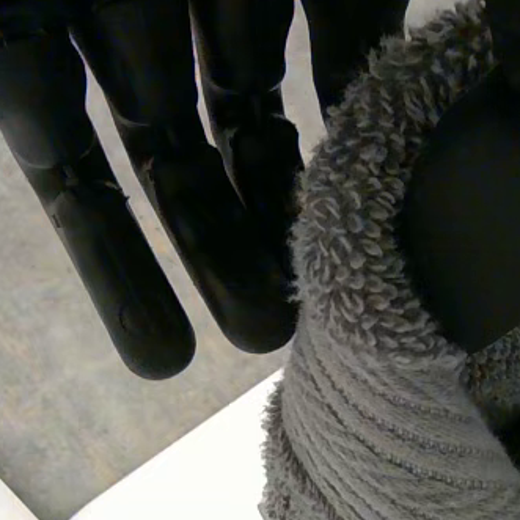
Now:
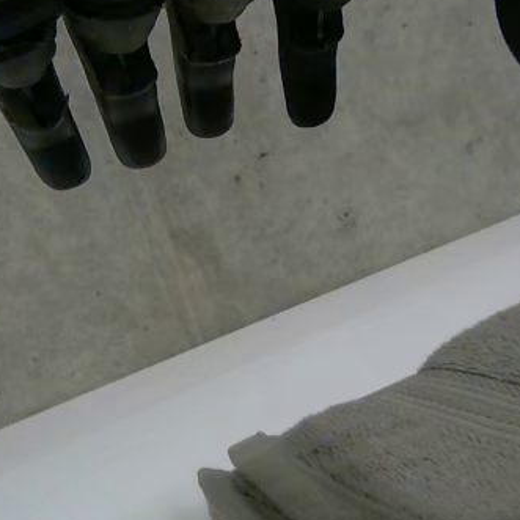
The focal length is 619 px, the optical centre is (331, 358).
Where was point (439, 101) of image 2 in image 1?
out of view
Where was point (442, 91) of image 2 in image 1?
out of view
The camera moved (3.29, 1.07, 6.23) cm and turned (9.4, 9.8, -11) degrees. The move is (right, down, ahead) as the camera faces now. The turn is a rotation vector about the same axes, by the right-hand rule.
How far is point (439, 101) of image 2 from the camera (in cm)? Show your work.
Same point in image 1: out of view, so can't triangulate
Estimated depth ≈ 69.5 cm
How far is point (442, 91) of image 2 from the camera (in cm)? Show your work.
Same point in image 1: out of view, so can't triangulate
Estimated depth ≈ 69.6 cm
